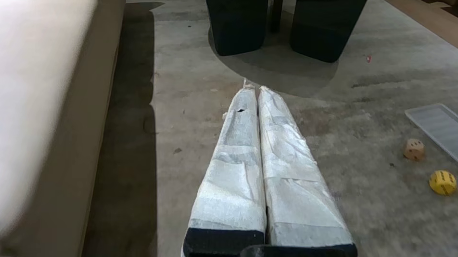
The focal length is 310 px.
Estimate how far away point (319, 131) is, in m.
1.096
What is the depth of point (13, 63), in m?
0.587
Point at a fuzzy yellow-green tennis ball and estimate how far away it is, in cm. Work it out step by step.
Position in the image: (443, 182)
Edge pixels: (442, 170), (442, 194)
Size in the image = 194 − 170 = 24 px
Real size ≈ 6.9 cm
Distance = focal length × real size ÷ size in the image = 310 × 6.9 ÷ 24 = 89.1 cm
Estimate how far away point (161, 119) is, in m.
1.128
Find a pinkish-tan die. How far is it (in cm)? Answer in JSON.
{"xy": [415, 147], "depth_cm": 97.8}
